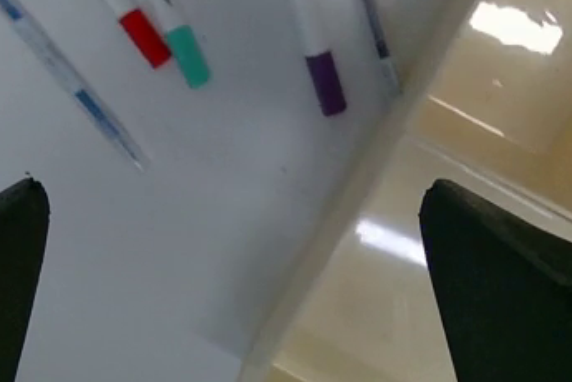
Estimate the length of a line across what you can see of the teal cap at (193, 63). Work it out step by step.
Actual span ≈ 2.9 cm
Edges: (176, 30), (203, 83)
Apparent span = √((203 - 176)² + (83 - 30)²) = 59 px
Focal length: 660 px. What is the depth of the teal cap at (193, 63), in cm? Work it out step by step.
Distance from the camera = focal length · actual span / apparent span = 660 · 2.9 / 59 = 32.4 cm
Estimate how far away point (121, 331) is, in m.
0.372
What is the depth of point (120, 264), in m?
0.362
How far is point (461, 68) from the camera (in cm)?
29.0
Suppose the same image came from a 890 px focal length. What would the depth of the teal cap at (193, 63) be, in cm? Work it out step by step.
Distance from the camera = focal length · actual span / apparent span = 890 · 2.9 / 59 = 43.7 cm
